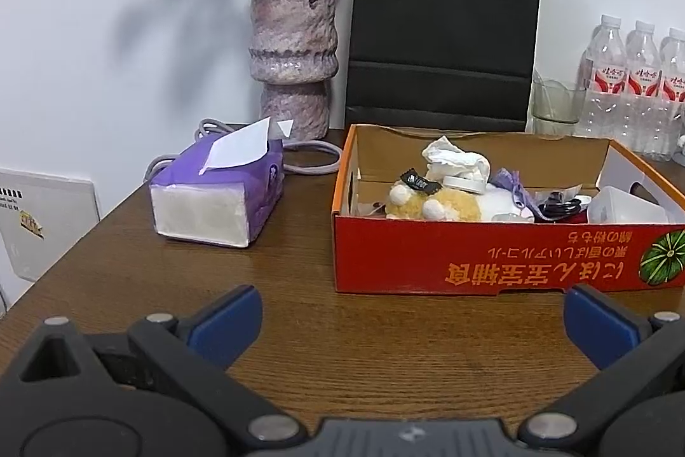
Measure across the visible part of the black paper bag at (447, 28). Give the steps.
Real span ≈ 24.5 cm
Endpoints: (352, 20), (535, 37)
Span in pixels = √((535 - 352)² + (37 - 20)²) = 184 px
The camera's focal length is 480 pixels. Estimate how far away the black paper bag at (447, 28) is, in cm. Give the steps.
Distance from the camera = focal length × real span / span in pixels = 480 × 24.5 / 184 = 63.9 cm
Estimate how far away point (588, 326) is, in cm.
12.1
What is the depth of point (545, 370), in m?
0.296
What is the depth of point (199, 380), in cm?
6.8
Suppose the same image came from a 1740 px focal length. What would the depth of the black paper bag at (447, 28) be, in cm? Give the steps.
Distance from the camera = focal length × real span / span in pixels = 1740 × 24.5 / 184 = 231.7 cm
